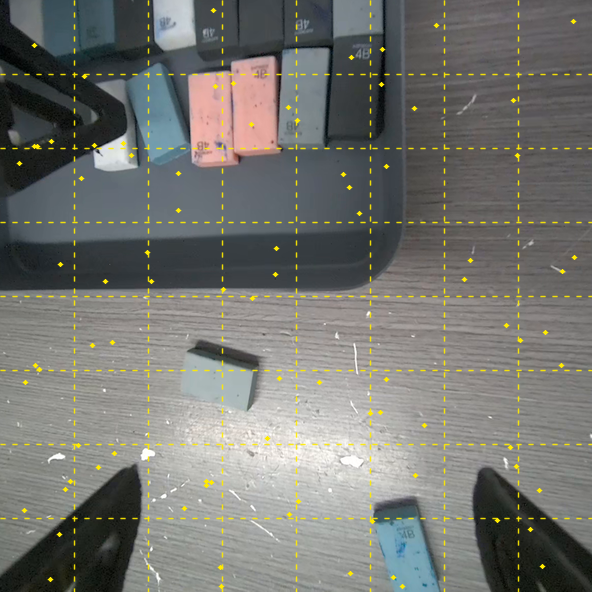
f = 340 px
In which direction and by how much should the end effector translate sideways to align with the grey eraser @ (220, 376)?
0.058 m to the left.
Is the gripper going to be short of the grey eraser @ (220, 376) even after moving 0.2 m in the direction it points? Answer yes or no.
no
